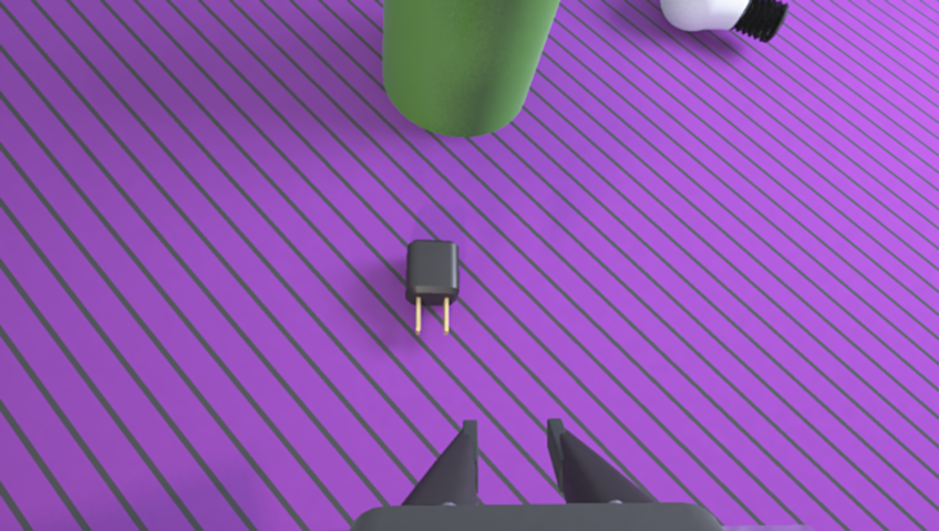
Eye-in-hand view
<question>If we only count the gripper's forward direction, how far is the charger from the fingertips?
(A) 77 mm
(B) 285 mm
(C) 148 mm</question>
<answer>(A)</answer>
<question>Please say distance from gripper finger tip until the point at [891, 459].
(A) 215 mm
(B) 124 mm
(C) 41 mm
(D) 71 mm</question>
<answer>(A)</answer>
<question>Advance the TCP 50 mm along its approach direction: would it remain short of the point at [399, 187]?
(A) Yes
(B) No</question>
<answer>(A)</answer>
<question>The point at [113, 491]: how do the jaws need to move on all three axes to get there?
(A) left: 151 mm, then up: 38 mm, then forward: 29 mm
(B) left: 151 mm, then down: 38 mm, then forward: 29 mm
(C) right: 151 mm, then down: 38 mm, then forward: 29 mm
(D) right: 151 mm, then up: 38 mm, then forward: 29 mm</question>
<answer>(B)</answer>
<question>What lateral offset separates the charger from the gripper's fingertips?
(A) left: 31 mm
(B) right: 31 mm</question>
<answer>(A)</answer>
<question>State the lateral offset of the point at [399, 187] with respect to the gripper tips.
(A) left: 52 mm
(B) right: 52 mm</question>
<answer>(A)</answer>
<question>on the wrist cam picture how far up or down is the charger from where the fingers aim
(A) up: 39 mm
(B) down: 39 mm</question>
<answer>(A)</answer>
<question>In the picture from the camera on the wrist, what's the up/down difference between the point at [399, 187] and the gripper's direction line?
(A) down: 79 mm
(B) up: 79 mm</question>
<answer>(B)</answer>
